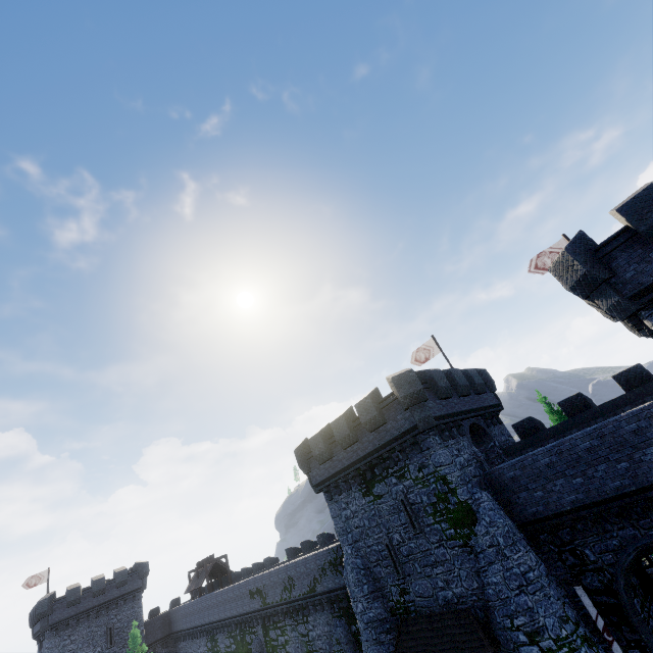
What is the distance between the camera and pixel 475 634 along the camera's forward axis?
14.1 meters

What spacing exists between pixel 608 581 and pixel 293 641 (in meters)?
25.9

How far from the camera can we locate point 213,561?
4231 cm

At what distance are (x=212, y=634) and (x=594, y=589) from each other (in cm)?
4148

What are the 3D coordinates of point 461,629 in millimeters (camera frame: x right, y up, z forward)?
(6065, -13573, 14648)

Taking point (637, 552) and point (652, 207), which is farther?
point (637, 552)

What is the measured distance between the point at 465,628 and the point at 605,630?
5.43m

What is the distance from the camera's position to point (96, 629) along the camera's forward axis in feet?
131

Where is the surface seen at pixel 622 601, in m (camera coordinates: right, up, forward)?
(12.32, -11.43, 13.57)

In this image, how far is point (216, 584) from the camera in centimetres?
4569

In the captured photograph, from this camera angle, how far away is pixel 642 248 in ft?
37.5

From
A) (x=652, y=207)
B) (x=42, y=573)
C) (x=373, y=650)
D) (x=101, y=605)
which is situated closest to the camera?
(x=652, y=207)

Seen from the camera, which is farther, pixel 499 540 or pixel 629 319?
pixel 499 540

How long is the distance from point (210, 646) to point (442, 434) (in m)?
42.4

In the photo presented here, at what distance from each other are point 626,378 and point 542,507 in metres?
8.10

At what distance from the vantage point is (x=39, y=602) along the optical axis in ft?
126

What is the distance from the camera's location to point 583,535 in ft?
48.5

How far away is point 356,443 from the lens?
789 inches

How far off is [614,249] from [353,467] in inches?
658

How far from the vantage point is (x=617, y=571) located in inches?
542

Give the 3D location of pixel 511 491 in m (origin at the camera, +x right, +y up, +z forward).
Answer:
(9.42, -8.38, 16.61)

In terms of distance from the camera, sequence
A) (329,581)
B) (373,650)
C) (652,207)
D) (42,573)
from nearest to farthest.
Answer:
(652,207) → (373,650) → (329,581) → (42,573)

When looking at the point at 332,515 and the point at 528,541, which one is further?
the point at 332,515
